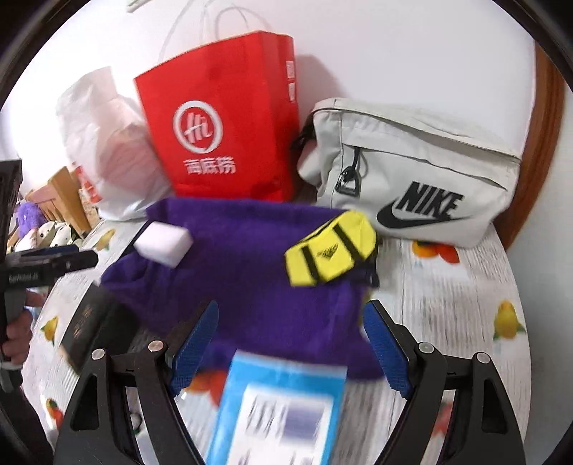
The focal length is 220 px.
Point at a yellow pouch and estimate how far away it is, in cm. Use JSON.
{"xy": [343, 243], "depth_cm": 24.4}
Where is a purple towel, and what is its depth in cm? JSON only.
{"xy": [233, 264], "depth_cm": 28.7}
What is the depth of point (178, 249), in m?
0.272
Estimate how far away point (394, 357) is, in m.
0.073
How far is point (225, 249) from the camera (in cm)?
30.4
